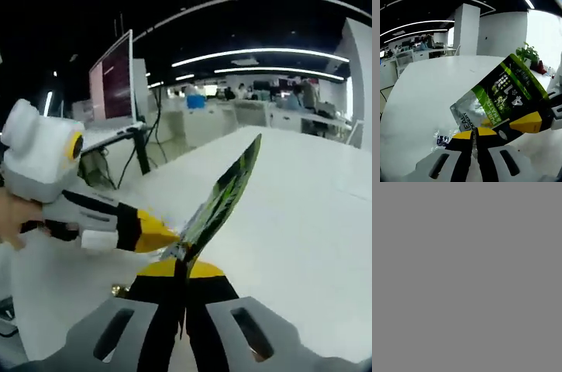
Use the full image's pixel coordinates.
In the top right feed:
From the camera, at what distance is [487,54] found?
3.126m

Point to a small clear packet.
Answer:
(442, 139)

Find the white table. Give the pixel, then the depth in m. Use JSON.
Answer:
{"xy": [424, 95], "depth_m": 0.234}

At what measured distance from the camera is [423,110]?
17.9 cm

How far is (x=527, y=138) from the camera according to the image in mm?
128

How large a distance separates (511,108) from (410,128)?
0.205 meters

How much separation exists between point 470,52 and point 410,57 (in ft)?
6.900

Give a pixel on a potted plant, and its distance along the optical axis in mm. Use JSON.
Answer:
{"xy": [527, 53], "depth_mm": 737}

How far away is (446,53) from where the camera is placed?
9.644 ft

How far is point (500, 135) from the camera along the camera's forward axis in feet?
0.335

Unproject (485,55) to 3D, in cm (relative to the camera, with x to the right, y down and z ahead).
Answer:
(63.0, -154.4, 319.2)

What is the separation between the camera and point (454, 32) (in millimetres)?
2395

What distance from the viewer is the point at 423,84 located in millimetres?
290

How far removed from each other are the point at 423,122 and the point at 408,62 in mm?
1682

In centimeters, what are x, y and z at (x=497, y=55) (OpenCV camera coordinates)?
(101.4, -134.4, 272.6)

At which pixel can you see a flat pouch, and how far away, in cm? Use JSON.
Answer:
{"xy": [499, 96], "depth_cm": 11.7}

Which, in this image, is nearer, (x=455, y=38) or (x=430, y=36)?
(x=455, y=38)

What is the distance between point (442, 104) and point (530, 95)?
201mm

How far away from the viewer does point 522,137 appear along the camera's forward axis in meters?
0.131

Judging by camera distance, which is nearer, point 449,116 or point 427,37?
point 449,116

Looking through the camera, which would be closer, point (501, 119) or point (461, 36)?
point (501, 119)
